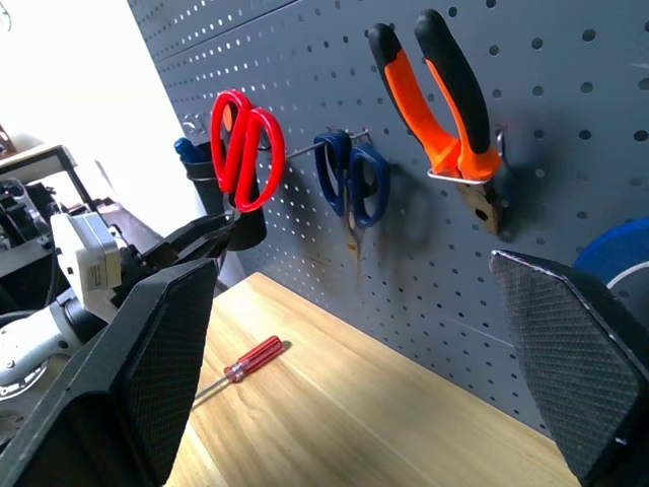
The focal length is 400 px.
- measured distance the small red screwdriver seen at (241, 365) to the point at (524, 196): 419 mm.
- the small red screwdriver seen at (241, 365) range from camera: 539 mm.
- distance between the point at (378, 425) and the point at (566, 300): 396 mm.
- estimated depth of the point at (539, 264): 85 mm.
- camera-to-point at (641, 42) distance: 179 mm.
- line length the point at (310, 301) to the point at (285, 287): 76 mm.
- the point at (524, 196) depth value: 258 mm.
